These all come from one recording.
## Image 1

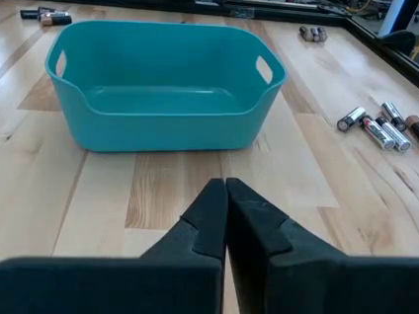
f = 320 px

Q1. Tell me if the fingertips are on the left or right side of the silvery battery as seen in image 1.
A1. left

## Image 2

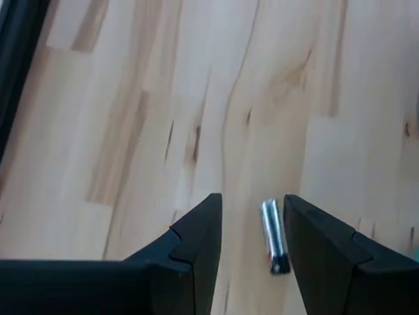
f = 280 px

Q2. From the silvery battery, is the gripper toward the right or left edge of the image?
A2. left

